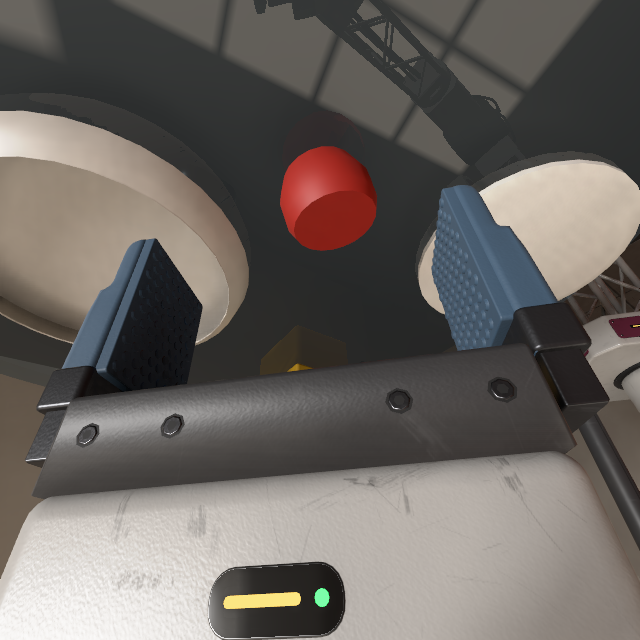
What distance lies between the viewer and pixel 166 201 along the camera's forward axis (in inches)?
12.74

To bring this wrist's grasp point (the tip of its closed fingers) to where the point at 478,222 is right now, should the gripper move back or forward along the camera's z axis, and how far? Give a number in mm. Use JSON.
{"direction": "back", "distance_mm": 33}

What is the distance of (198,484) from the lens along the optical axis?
6.1 centimetres

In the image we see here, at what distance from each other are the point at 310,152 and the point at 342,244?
0.302 feet

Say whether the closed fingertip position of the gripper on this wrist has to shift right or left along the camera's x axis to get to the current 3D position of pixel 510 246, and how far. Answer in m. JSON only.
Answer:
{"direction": "right", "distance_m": 0.054}

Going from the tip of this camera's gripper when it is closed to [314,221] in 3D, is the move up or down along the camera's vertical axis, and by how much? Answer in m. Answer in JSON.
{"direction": "up", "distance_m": 0.066}

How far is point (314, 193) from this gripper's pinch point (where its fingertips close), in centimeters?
18.6

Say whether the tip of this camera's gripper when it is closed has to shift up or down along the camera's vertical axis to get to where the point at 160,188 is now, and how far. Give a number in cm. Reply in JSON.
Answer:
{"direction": "up", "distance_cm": 9.5}

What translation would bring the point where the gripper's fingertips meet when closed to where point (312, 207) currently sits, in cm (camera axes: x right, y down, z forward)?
(-0.1, -7.4, 17.3)

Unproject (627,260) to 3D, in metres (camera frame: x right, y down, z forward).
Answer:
(1.344, -0.260, 1.527)

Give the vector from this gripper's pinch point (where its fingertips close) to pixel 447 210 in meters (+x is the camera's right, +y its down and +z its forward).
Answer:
(0.045, -0.010, -0.023)

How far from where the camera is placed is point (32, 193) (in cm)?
35.8

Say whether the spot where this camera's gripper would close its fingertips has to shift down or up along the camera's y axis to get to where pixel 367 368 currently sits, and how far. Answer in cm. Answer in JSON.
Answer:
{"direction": "down", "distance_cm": 3.3}

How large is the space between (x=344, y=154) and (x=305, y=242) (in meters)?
0.09

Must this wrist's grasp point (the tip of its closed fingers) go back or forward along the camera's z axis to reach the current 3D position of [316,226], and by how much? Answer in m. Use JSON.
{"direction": "forward", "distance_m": 0.197}

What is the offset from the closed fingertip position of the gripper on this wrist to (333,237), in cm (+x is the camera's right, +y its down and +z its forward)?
(1.9, -5.8, 21.8)

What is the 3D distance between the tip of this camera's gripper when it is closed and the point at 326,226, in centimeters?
21.1

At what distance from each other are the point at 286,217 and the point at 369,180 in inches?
3.23

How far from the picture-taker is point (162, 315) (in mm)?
116

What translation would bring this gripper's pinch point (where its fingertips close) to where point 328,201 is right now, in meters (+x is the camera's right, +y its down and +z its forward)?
(0.013, -0.078, 0.172)
